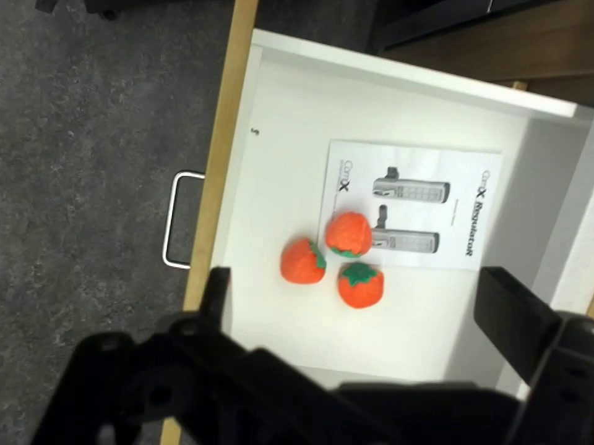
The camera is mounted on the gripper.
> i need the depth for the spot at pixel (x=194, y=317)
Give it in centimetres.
11.8 cm.
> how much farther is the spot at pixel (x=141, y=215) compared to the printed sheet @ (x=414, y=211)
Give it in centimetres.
Looks like 68.4 cm.
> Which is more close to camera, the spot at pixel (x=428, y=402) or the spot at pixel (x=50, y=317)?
Closer: the spot at pixel (x=428, y=402)
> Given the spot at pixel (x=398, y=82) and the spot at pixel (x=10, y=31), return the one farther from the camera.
The spot at pixel (x=10, y=31) lies farther out.
